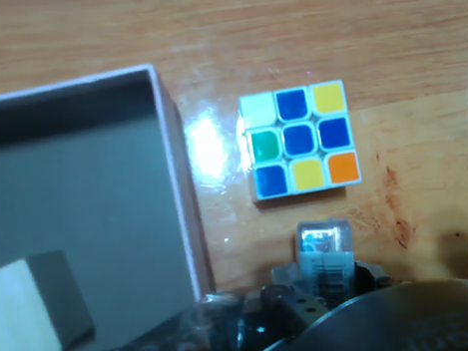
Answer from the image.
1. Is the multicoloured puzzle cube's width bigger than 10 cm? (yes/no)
No.
